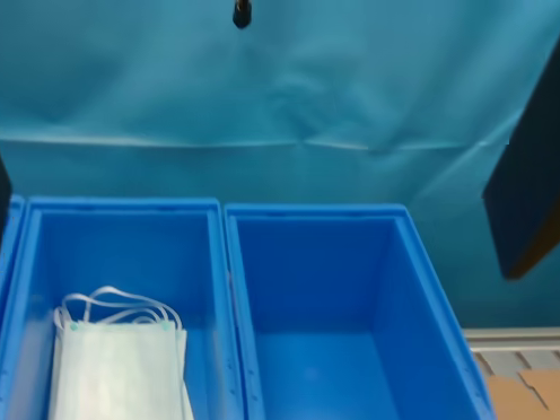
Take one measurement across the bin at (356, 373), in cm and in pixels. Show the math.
True size ≈ 14.7 cm
Opposite edges: (246, 377), (474, 363)
Size in pixels = √((474 - 246)² + (377 - 363)²) = 228 px
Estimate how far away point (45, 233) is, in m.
0.55
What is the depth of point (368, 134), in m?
0.70
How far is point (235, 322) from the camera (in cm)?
47.4
